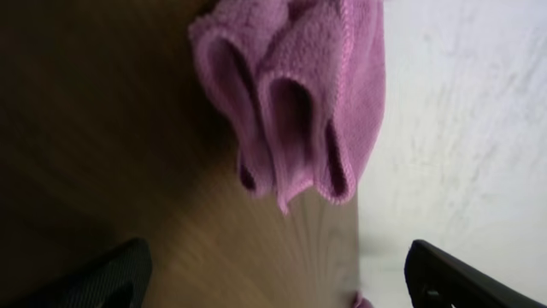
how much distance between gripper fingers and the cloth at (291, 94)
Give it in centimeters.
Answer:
Something like 5.9 cm.
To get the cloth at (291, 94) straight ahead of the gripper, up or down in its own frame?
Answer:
It's up.
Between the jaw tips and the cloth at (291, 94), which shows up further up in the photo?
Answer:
The cloth at (291, 94) is further up in the photo.
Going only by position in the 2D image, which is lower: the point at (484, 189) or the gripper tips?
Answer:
The gripper tips are lower in the 2D image.
